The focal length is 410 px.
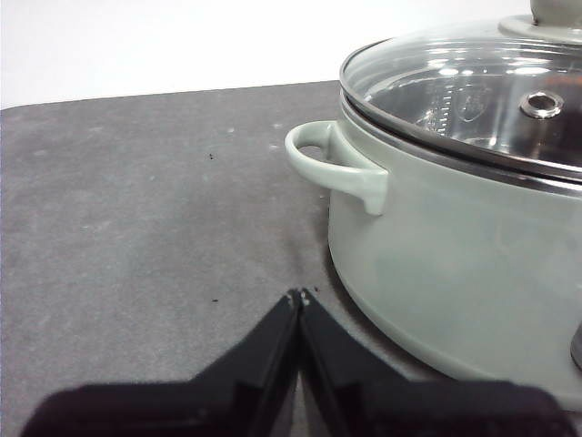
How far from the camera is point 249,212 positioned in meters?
0.396

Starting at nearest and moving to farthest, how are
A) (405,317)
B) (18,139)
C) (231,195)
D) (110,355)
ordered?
(405,317) < (110,355) < (231,195) < (18,139)

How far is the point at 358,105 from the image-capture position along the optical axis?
0.212 m

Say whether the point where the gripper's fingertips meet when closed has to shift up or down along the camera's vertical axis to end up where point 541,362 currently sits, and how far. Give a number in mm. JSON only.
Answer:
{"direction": "down", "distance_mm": 40}

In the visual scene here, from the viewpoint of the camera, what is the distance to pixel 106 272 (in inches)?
12.95

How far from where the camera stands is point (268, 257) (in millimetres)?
340

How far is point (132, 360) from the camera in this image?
0.854ft

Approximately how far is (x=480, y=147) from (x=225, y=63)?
2.079 feet

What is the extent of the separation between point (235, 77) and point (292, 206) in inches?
16.45

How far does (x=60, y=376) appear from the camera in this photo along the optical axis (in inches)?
9.92

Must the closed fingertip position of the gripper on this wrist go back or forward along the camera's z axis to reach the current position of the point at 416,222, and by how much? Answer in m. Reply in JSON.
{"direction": "forward", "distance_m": 0.062}

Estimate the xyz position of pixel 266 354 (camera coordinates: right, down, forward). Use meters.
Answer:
(-0.007, 0.029, 0.089)

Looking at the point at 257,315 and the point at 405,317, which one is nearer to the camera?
the point at 405,317

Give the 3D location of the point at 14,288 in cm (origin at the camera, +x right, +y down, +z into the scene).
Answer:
(-21.6, 5.3, 31.6)

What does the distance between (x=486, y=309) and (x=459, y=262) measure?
26 mm

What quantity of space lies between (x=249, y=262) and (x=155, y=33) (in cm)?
50.7

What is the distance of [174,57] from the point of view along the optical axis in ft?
2.271

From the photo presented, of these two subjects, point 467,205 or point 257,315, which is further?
point 257,315

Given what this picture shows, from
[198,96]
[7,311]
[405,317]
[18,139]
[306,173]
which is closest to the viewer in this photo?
[306,173]

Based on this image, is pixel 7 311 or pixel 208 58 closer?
pixel 7 311

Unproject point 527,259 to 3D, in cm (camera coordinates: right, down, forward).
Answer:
(9.5, 1.7, 17.2)

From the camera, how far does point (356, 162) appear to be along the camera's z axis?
211 millimetres

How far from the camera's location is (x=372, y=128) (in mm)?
201

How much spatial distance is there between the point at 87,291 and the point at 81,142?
12.12 inches

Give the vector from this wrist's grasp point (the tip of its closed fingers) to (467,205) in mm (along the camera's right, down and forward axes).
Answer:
(71, -33, 41)

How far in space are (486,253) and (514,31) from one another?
204 millimetres

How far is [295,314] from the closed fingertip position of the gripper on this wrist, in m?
0.023
